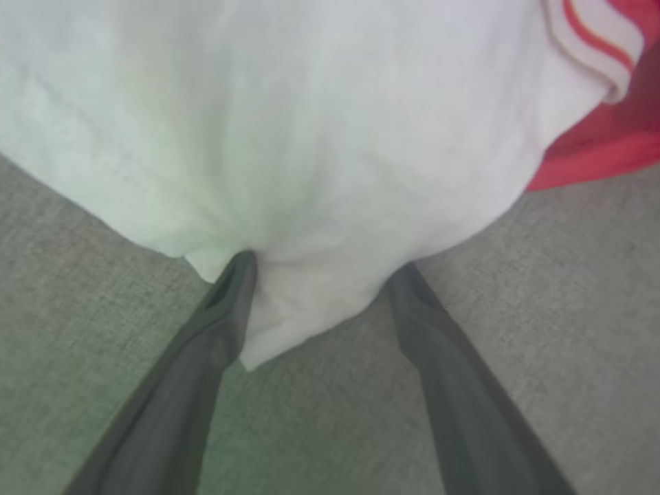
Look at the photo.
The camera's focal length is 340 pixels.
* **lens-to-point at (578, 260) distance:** 9 centimeters
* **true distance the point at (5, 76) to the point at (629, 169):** 16 centimeters
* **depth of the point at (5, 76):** 8 centimeters
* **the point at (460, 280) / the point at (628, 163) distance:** 5 centimeters
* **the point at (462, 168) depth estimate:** 8 centimeters
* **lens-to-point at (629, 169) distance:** 9 centimeters
